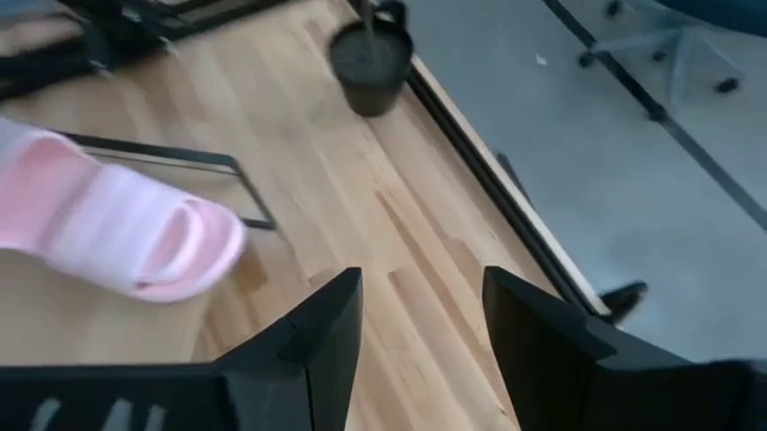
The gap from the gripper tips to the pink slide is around 12 inches.
